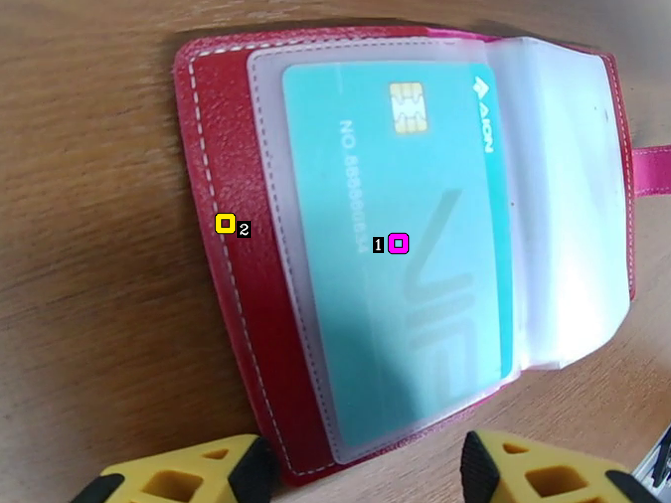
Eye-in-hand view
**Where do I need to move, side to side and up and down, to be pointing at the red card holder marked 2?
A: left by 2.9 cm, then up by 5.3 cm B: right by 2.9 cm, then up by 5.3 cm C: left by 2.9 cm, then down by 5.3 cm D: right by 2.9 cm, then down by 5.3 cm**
A

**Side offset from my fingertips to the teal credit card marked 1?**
right by 0.3 cm

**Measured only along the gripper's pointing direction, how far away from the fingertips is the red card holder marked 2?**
0.8 cm

